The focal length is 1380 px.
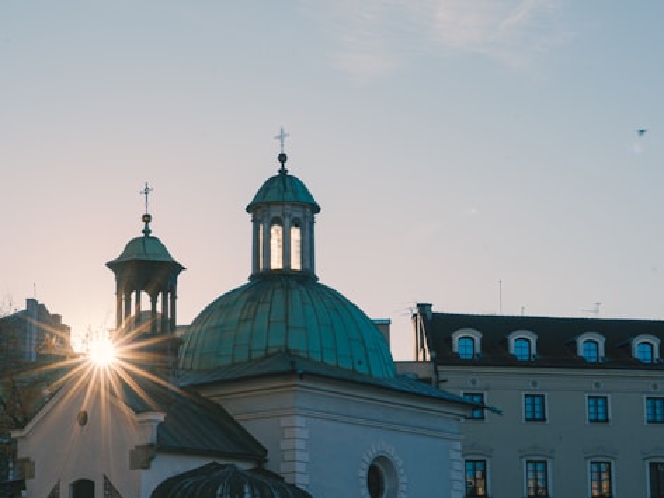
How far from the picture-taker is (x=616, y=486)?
61373mm

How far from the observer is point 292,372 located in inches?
1402

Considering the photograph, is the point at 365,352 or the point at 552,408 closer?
the point at 365,352

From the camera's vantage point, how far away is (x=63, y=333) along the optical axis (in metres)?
69.9

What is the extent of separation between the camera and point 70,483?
34.8m

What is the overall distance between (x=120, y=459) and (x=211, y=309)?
867cm

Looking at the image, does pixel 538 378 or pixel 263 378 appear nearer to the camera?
pixel 263 378

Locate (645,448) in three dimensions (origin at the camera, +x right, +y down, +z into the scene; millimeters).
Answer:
(14020, 8946, 61995)

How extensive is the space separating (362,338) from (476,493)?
2280 centimetres

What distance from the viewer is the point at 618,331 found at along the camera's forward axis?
216 feet

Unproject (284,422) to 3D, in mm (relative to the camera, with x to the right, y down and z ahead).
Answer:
(-1245, 4542, 35773)

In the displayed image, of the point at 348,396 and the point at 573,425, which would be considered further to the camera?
the point at 573,425

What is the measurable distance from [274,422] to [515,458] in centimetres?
2714

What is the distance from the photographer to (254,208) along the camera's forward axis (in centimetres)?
4234

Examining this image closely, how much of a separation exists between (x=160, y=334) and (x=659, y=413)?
28.7 meters

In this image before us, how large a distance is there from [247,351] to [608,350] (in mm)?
29626

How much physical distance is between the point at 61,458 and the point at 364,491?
8121 millimetres

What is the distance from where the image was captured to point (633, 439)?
62020 millimetres

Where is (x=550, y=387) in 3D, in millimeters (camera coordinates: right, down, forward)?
(9806, 6240, 61930)

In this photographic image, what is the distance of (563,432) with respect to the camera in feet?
202

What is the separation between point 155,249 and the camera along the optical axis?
43542 millimetres
